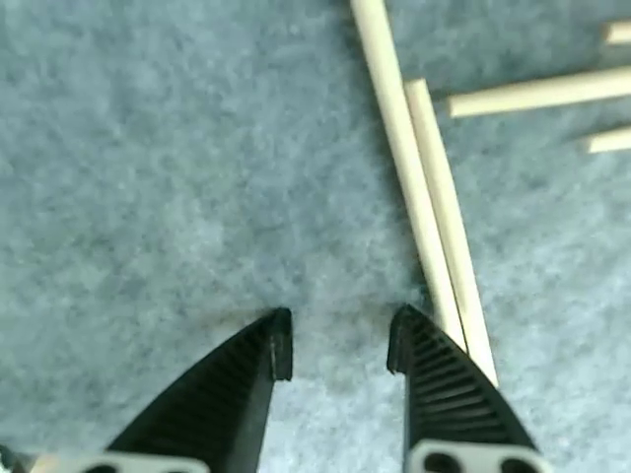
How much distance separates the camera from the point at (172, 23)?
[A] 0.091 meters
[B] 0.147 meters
A
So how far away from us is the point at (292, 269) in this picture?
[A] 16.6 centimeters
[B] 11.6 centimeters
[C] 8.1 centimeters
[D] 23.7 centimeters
B
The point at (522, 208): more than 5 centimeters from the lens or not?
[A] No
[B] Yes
B
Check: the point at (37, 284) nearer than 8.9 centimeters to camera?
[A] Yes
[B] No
B
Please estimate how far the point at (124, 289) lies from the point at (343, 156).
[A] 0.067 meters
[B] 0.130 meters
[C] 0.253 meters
A
